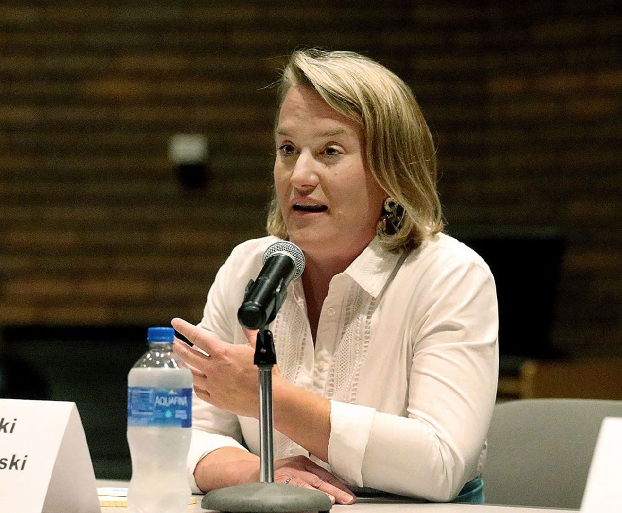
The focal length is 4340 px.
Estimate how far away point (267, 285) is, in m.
4.857
